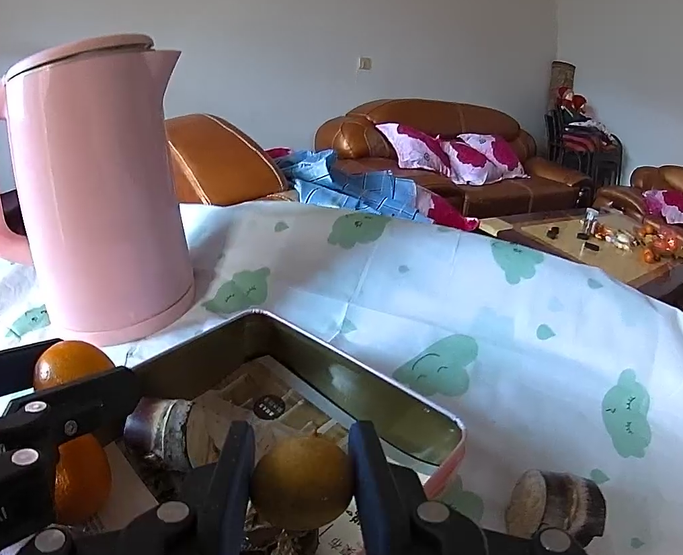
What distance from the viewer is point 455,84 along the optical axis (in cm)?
307.1

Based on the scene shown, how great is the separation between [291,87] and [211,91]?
0.520 metres

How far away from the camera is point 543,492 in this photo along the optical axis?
14.9 cm

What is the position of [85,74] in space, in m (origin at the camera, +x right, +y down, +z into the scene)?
(-0.162, -0.141, 0.210)

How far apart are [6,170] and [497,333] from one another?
2390 mm

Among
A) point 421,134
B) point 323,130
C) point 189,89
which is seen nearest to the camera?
point 189,89

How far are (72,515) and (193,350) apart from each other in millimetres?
114

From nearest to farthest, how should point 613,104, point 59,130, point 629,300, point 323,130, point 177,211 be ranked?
point 59,130
point 629,300
point 177,211
point 323,130
point 613,104

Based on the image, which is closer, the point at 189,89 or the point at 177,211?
the point at 177,211

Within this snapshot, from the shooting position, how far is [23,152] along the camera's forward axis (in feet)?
0.745

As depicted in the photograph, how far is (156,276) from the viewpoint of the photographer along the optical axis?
0.297 m

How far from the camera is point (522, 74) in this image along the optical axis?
3.422 m

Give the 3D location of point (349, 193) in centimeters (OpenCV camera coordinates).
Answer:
(3.2, -29.1, 140.3)

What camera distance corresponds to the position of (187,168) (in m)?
1.171

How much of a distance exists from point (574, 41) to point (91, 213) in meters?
4.839

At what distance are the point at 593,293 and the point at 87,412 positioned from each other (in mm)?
321

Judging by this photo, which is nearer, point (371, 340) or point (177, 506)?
point (177, 506)

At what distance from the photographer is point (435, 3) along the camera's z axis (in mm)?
2702

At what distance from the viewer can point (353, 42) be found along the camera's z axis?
2.526 meters

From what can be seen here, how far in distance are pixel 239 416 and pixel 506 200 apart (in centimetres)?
247.6

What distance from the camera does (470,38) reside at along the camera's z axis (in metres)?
2.991

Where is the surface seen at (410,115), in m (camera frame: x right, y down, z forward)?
(0.488, -1.116, 2.665)

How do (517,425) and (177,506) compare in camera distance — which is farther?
(517,425)
